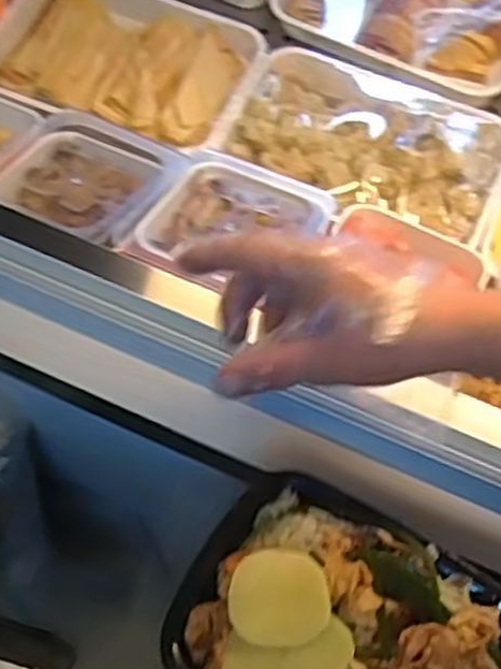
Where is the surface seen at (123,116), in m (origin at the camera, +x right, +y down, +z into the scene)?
(-0.141, -0.242, 0.908)

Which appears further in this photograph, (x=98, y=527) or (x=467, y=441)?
(x=98, y=527)

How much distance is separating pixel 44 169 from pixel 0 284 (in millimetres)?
237

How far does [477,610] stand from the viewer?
1.315 feet

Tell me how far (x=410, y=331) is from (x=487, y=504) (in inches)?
7.08

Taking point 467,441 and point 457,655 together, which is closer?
point 457,655

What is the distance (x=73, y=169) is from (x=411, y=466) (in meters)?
0.479

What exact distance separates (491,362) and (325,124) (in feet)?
1.789

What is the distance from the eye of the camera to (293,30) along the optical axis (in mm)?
978

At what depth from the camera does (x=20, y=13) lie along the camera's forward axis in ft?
3.263

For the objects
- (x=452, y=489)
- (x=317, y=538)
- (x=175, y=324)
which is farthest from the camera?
(x=175, y=324)

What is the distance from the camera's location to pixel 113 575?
1242 millimetres

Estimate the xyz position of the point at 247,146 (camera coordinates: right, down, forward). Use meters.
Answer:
(-0.002, -0.201, 0.869)

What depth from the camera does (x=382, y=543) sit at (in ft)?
1.412

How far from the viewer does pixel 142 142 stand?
2.666ft

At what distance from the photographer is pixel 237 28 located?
964 millimetres

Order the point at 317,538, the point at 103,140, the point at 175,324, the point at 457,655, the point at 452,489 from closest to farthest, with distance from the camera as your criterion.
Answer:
the point at 457,655 < the point at 317,538 < the point at 452,489 < the point at 175,324 < the point at 103,140

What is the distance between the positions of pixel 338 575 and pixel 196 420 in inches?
6.99

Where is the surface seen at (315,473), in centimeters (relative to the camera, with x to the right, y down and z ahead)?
(4.6, 9.6, 53.4)

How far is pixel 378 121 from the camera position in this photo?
916mm

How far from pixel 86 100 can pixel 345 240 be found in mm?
558

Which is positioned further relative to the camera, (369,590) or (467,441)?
(467,441)

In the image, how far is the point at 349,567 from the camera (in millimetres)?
410
